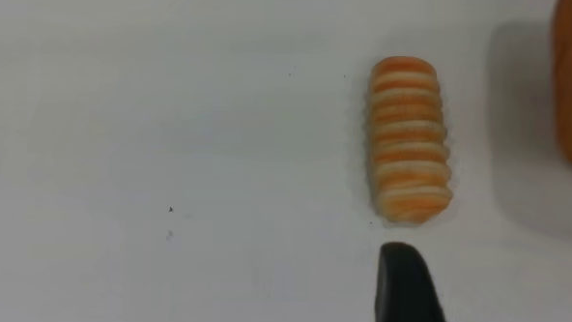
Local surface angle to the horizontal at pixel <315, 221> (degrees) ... 0°
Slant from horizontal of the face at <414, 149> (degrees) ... 5°
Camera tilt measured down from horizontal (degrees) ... 68°
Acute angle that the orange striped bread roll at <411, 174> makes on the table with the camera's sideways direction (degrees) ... 89°
